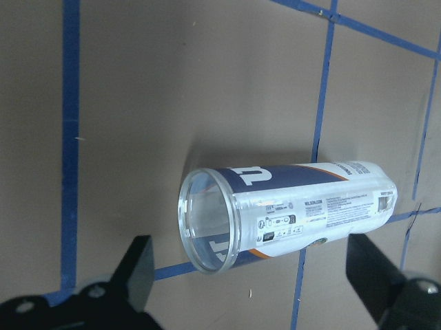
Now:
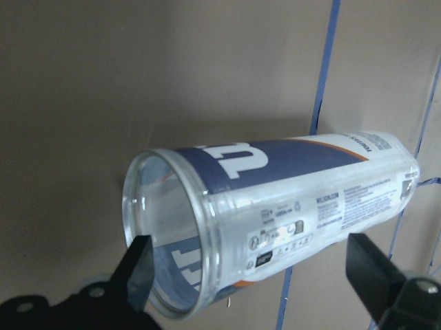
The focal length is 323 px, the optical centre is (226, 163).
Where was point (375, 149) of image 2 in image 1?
[355, 173]
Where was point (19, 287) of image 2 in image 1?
[115, 255]
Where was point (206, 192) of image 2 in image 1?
[232, 192]
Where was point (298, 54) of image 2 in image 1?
[298, 107]
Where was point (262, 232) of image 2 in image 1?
[266, 218]
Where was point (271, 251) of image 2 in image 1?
[273, 232]
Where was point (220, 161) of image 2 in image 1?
[240, 175]
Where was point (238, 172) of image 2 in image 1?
[252, 182]
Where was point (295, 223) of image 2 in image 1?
[289, 216]
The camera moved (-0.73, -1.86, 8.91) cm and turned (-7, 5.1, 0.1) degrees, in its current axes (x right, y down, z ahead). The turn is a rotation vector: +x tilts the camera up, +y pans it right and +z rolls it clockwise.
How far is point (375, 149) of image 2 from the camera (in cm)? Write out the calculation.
Match in image 1: (355, 173)
Lens distortion: small
With the camera's turn undone = (355, 173) rotated by (7, -5.1, -0.1) degrees = (323, 134)
Parallax in x = 323 - 375 = -52 px
Pixels from centre = 323 - 226 = 97 px
Depth = (focal length · move right - pixels from centre · move ahead) / parallax = (323 · (-0.73) - 97 · 8.91) / (-52) = (-235.79 - 864.27) / (-52) = -1100.06 / (-52) = 21.2 cm
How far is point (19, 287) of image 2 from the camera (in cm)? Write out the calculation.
Match in image 1: (115, 255)
Lens distortion: small
With the camera's turn undone = (115, 255) rotated by (7, -5.1, -0.1) degrees = (85, 216)
Parallax in y = 216 - 287 = -71 px
Pixels from centre = 216 - 163 = 53 px
Depth = (focal length · move down - pixels from centre · move ahead) / parallax = (323 · (-1.86) - 53 · 8.91) / (-71) = (-600.78 - 472.23) / (-71) = -1073.01 / (-71) = 15.1 cm
